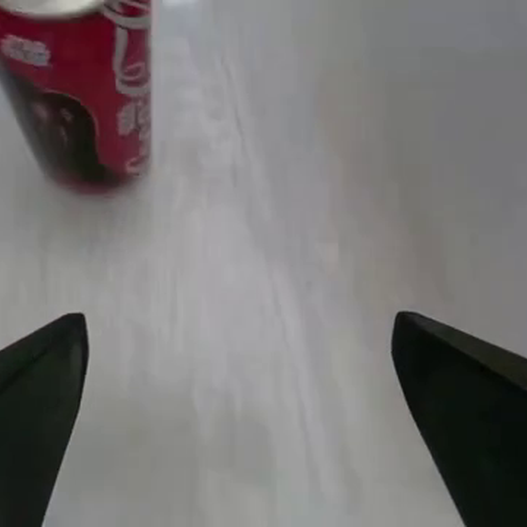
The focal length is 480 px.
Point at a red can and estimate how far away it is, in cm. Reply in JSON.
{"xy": [66, 46], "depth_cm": 15.8}
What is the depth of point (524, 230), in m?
0.279
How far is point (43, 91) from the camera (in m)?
0.175
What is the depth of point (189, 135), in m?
0.284
